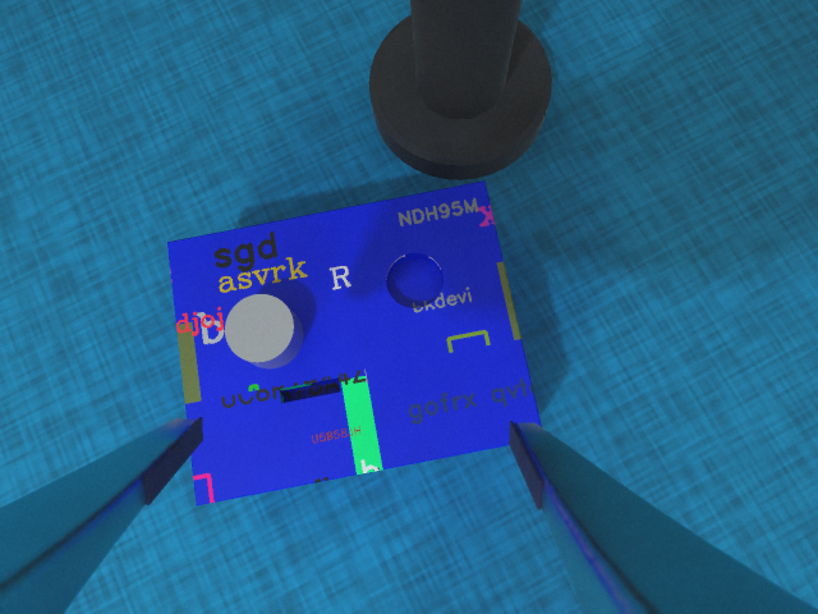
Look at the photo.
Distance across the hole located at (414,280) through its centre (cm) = 2.2
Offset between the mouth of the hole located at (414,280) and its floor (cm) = 0.8
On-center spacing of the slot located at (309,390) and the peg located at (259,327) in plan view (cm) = 2.6
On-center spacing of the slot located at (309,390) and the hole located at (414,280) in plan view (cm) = 5.9
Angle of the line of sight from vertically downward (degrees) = 13
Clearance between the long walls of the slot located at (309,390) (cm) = 0.5
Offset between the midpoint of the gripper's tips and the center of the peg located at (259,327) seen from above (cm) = 6.0
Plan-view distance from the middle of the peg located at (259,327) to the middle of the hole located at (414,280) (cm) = 6.0
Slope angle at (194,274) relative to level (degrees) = 0
